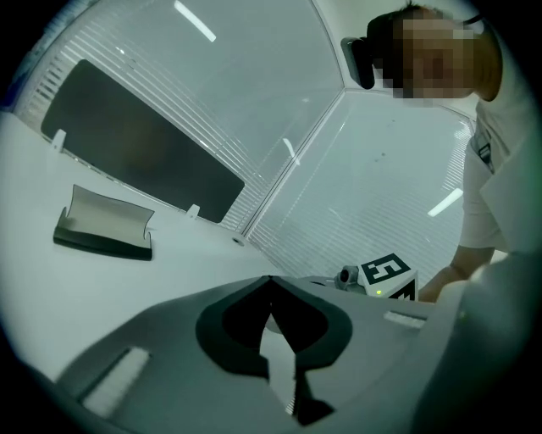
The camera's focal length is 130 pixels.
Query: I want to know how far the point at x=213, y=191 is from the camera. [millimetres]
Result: 509 mm
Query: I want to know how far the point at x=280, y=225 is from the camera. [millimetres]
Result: 727 mm
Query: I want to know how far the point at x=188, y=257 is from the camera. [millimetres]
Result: 256 mm
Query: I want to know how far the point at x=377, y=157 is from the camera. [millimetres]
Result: 556 mm
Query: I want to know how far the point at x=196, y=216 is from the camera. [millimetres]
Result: 492 mm
